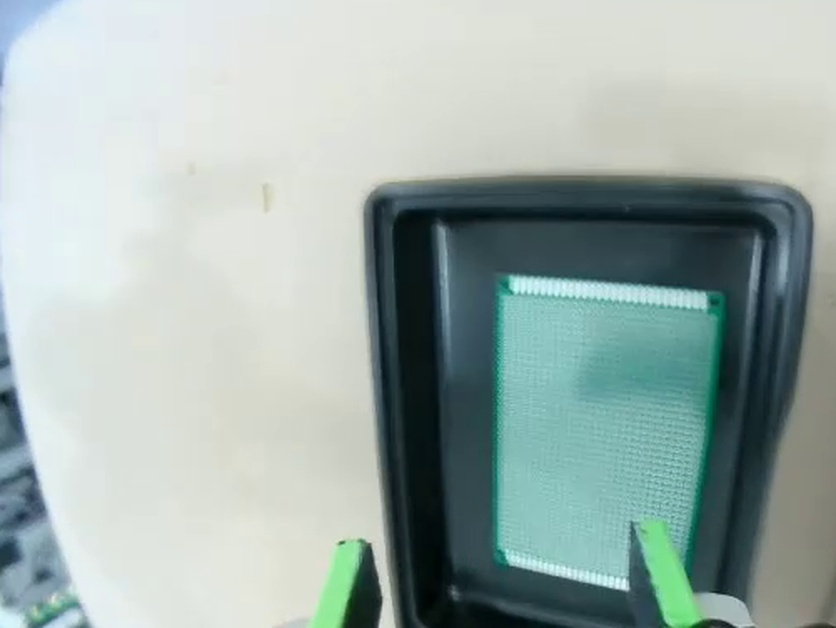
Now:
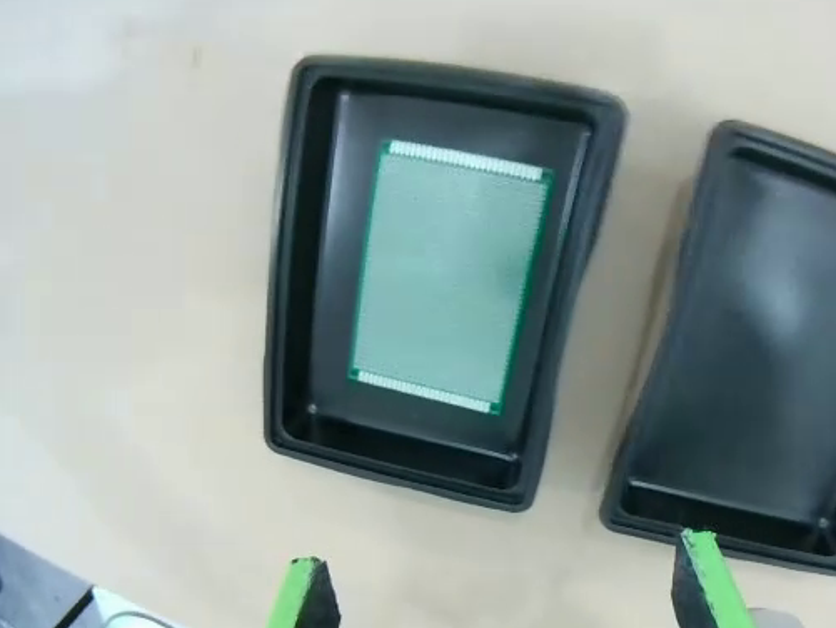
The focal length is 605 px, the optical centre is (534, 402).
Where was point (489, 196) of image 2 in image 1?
[644, 335]
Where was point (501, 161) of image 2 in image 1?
[653, 288]
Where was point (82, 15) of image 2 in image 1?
[139, 153]
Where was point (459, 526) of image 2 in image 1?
out of view
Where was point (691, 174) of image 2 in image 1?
out of view
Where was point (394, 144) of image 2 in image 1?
[513, 281]
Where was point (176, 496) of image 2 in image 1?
out of view
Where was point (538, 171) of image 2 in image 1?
[703, 296]
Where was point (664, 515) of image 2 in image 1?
out of view
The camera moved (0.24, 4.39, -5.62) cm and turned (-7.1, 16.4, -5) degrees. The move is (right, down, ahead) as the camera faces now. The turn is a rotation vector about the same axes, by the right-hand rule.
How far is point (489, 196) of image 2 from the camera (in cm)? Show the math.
Match in image 1: (644, 335)
Lens distortion: too large to triangulate
Estimated depth: about 25.5 cm
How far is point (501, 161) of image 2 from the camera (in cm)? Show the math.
Match in image 1: (653, 288)
Lens distortion: too large to triangulate
Estimated depth: about 24.8 cm
